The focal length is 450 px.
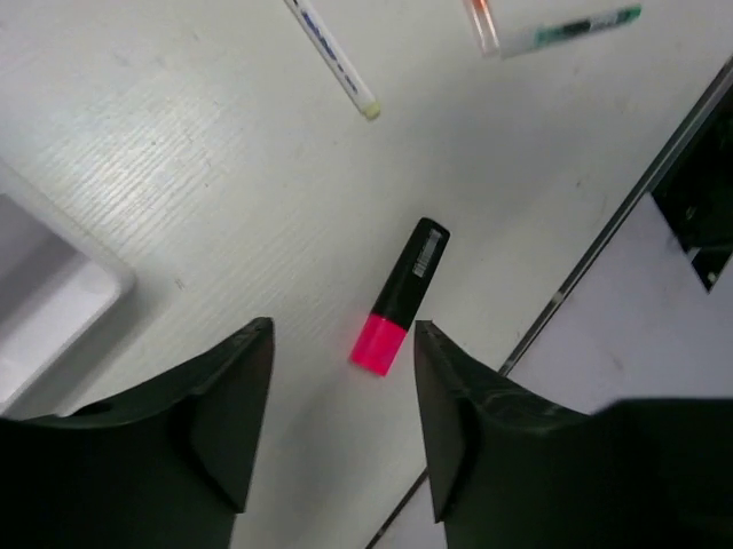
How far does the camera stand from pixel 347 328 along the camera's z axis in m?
0.285

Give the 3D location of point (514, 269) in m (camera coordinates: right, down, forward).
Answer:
(0.115, -0.007, 0.330)

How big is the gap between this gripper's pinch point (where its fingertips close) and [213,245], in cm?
13.5

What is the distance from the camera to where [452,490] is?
8.9cm

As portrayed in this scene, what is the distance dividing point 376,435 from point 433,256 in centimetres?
12.3

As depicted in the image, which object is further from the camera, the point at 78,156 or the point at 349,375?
the point at 349,375

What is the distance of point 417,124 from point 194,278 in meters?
0.173

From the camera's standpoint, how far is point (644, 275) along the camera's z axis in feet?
1.229

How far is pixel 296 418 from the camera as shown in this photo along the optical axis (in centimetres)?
27.5

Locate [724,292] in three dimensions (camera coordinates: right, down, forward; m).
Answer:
(0.341, 0.012, 0.414)

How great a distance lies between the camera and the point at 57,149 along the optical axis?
227mm

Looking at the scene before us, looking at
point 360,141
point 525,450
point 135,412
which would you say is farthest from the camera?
point 360,141

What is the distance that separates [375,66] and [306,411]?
222 millimetres

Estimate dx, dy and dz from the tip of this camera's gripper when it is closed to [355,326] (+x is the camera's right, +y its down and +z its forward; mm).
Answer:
(4, 14, 137)

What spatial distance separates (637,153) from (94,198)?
40.1 centimetres

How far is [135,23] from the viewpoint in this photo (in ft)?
0.779

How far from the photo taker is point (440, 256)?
297 millimetres

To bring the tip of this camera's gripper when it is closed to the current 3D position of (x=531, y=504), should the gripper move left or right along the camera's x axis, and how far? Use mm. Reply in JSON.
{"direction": "right", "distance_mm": 27}

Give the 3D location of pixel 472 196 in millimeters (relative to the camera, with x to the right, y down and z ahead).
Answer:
(80, -58, 315)

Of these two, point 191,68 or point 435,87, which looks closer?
point 191,68

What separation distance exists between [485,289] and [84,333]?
25.0 cm

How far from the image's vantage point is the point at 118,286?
0.236m

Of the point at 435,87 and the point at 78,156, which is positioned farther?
the point at 435,87

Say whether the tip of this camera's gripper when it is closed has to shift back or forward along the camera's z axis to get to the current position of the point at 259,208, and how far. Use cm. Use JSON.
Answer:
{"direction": "forward", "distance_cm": 11.4}

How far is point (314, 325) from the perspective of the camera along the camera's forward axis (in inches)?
10.91

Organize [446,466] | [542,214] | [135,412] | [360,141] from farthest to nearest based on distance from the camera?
1. [542,214]
2. [360,141]
3. [446,466]
4. [135,412]

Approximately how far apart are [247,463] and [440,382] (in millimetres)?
59
